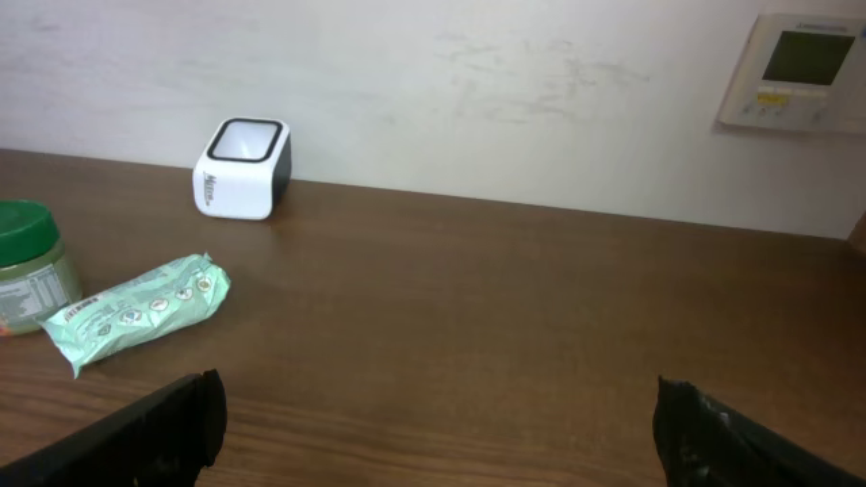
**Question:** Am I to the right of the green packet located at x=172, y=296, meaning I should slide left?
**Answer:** Yes.

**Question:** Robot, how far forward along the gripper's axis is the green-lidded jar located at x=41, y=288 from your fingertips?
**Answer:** Roughly 20.4 centimeters.

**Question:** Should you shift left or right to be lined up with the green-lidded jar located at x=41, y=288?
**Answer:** Left.

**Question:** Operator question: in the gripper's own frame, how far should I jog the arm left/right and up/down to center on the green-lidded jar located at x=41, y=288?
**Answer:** Left 28.8 centimeters, down 9.4 centimeters.

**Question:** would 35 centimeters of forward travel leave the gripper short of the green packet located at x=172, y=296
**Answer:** No.

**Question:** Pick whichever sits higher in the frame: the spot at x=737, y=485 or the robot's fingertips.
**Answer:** The robot's fingertips.

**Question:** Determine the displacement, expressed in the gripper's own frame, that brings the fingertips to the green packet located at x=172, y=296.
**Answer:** Left 19.8 centimeters, down 10.5 centimeters, forward 21.3 centimeters.

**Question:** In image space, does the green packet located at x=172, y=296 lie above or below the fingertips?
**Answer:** Above.

